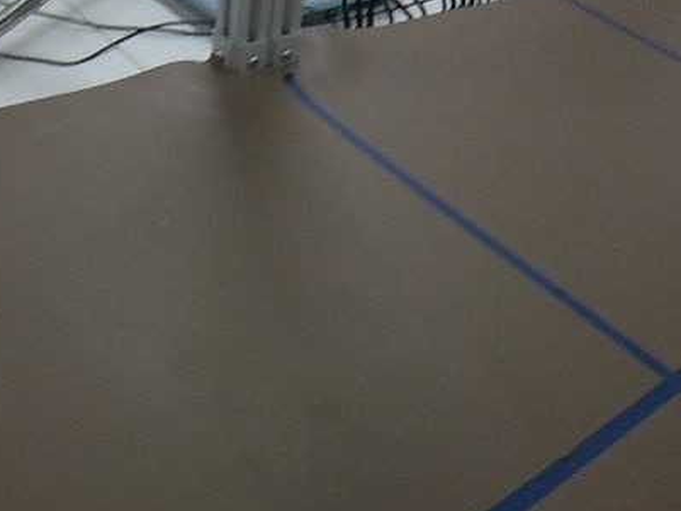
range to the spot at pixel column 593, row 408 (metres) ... 0.42
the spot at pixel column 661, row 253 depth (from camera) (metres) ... 0.54
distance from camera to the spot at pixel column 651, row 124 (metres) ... 0.67
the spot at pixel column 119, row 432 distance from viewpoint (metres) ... 0.35
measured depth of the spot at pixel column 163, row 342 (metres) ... 0.40
